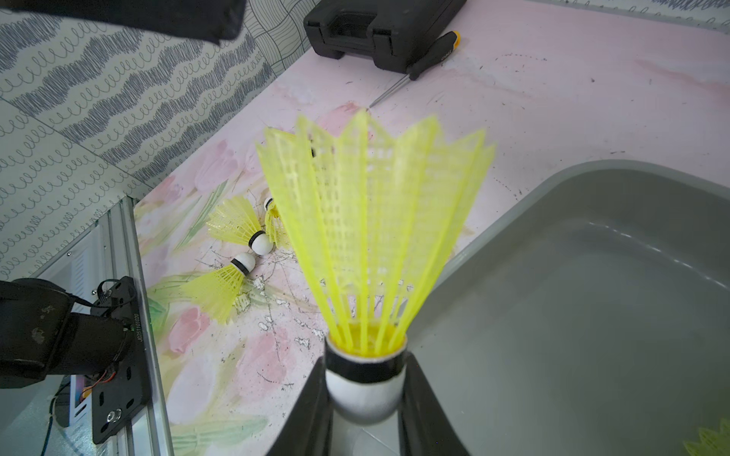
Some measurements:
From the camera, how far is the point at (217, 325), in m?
0.316

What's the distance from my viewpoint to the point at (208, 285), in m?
0.294

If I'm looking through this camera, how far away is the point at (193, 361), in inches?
12.0

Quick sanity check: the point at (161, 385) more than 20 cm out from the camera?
Yes.

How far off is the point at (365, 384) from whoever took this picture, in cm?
6.9

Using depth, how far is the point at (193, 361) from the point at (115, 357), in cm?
11.4

